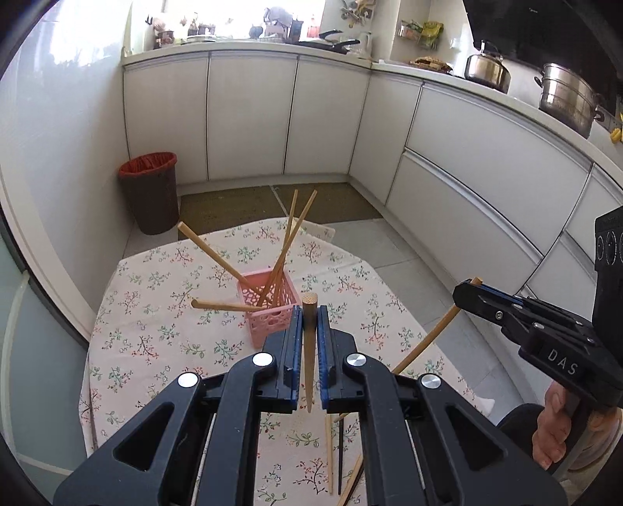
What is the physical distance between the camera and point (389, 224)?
1.19 meters

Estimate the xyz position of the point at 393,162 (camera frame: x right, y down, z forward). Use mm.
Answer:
(383, -428, 1015)

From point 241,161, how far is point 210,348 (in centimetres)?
100.0

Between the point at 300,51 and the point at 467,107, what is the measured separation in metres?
0.75

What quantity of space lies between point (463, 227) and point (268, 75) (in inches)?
40.34

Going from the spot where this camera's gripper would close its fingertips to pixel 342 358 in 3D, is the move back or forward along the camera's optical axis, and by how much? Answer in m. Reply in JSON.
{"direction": "back", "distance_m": 0.044}

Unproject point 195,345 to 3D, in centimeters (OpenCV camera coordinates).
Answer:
(-18.7, 14.6, 33.5)

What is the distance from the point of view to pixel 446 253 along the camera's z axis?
0.84 metres

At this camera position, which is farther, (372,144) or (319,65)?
(372,144)

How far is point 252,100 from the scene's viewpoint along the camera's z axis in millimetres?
904

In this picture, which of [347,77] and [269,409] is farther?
[347,77]

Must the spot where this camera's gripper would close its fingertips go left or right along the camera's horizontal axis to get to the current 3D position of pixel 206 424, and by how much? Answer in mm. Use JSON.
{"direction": "left", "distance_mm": 34}

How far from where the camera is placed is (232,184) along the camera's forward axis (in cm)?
118.2

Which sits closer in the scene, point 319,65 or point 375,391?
point 375,391

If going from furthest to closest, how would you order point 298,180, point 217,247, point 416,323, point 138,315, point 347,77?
point 298,180, point 347,77, point 217,247, point 416,323, point 138,315

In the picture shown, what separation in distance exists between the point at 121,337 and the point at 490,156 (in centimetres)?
105.1

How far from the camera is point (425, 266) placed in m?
0.98

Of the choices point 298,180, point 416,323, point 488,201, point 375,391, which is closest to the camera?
point 375,391

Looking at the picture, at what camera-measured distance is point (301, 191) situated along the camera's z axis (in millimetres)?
1287

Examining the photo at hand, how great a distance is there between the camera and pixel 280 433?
25.8 cm

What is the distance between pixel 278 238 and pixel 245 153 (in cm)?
74.9

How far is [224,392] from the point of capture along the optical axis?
2.45 inches

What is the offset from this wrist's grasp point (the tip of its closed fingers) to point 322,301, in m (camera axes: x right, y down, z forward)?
(0.022, 0.053, 0.315)

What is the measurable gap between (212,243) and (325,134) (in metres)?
0.95

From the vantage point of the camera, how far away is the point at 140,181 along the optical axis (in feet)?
2.27

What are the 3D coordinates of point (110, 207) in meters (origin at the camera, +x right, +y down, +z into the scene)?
(-0.754, -0.175, 0.652)

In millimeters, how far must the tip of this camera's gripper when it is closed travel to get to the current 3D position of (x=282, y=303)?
244
